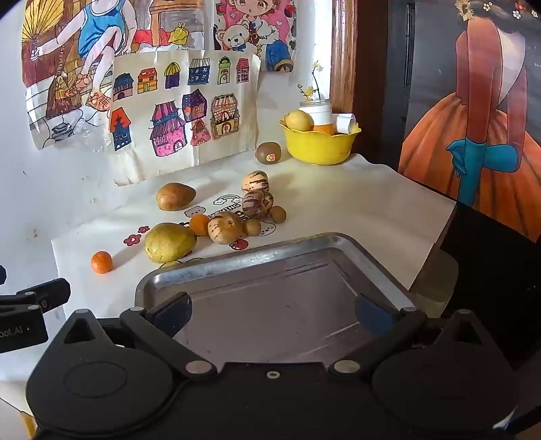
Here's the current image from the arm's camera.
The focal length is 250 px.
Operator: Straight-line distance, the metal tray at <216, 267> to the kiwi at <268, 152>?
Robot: 37.4 cm
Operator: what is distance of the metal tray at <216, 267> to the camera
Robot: 32.2 cm
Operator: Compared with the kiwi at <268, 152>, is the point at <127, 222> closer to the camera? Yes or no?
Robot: yes
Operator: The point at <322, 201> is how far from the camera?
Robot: 47.5 cm
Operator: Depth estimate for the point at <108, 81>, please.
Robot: 32.1 cm
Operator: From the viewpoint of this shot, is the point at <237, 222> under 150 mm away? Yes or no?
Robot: no
